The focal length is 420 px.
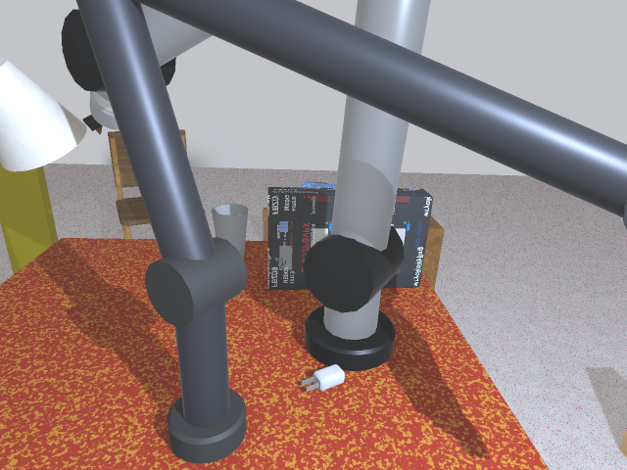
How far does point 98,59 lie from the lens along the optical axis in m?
0.35

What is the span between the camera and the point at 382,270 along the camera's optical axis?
0.55 metres

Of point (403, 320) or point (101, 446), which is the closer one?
point (101, 446)

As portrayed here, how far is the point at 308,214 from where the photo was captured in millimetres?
743

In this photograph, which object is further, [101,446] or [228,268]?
[101,446]

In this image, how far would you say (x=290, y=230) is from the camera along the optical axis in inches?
29.54

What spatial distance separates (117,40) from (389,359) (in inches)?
20.26

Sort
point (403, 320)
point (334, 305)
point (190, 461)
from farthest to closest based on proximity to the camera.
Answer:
point (403, 320) → point (334, 305) → point (190, 461)

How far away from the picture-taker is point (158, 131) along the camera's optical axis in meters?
0.36

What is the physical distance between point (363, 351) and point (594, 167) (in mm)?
367

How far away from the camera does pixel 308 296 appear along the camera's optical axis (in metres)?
0.78

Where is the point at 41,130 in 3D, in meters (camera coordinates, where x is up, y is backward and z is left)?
(0.107, -0.431, 0.279)

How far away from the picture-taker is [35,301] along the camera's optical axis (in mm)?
726

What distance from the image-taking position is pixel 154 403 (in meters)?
0.52

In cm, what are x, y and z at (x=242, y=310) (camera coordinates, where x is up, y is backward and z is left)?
(-13.0, -72.2, 12.2)

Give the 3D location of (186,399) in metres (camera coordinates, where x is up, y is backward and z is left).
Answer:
(-0.171, -0.438, 0.132)

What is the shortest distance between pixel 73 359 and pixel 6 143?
1.031 feet

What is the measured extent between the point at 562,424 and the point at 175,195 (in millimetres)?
1808

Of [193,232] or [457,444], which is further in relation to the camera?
[457,444]

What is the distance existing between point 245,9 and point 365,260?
0.31 meters

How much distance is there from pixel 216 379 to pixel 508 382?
1748 millimetres

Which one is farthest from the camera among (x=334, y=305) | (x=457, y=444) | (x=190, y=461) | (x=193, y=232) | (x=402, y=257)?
(x=402, y=257)

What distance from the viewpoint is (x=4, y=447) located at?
1.489 feet
